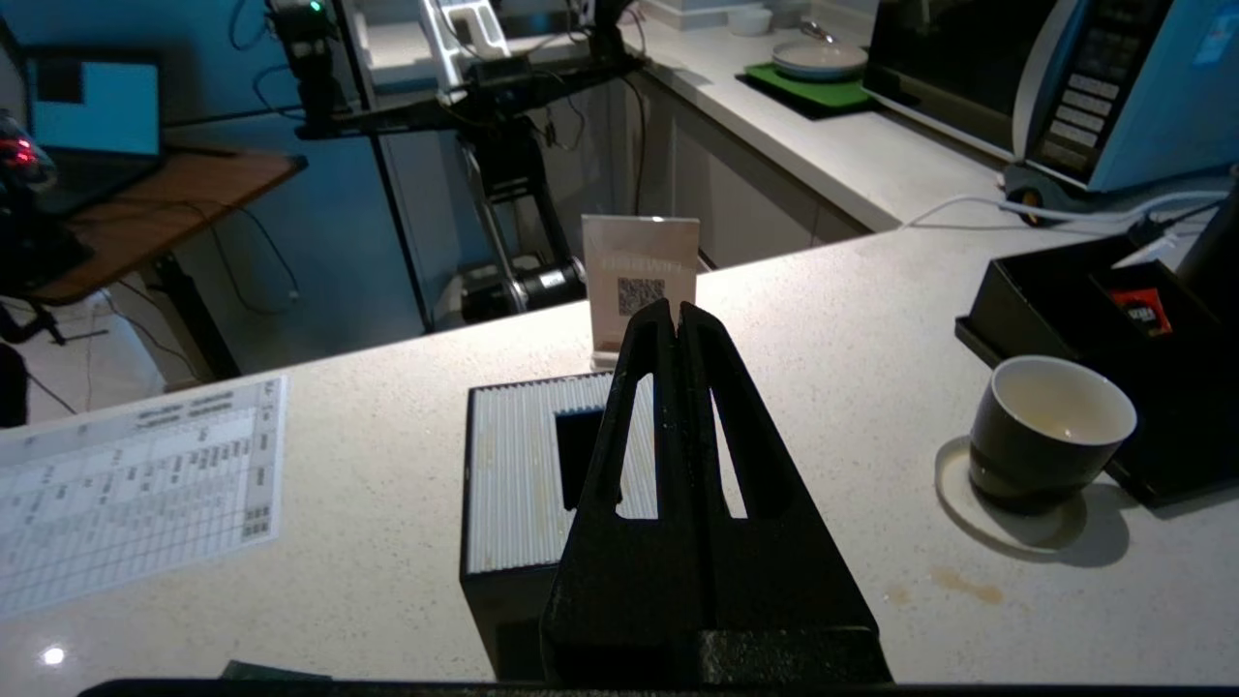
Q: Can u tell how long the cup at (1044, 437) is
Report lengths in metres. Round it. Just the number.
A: 0.12
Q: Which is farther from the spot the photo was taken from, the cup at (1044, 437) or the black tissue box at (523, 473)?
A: cup
